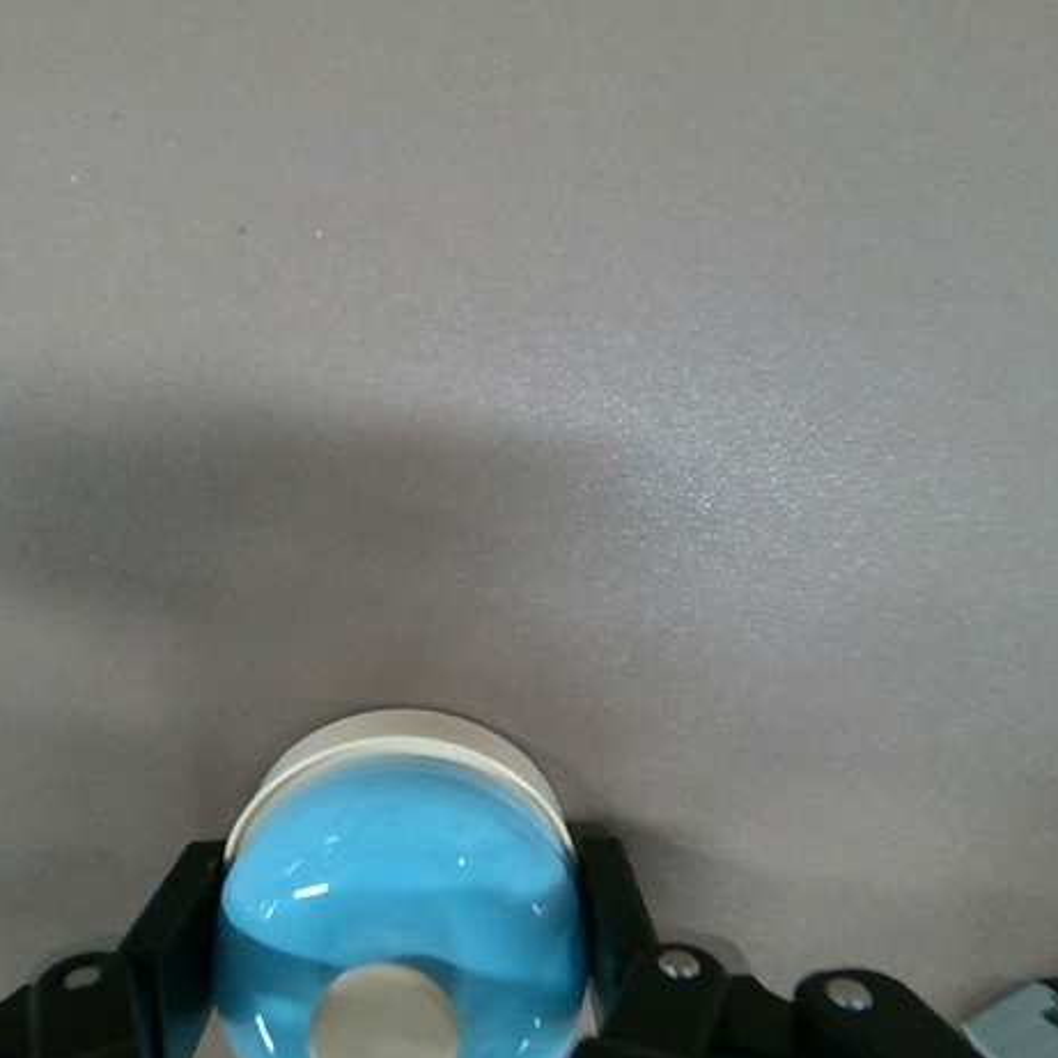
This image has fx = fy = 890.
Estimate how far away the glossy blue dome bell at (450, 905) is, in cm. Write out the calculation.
True span ≈ 5.3 cm
Opposite edges: (221, 905), (581, 905)
Apparent span = 581 − 221 = 360 px
Distance = focal length × true span / apparent span = 890 × 5.3 / 360 = 13.1 cm
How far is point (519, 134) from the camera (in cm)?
14.4
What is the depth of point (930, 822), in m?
0.15
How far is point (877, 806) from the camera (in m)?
0.15
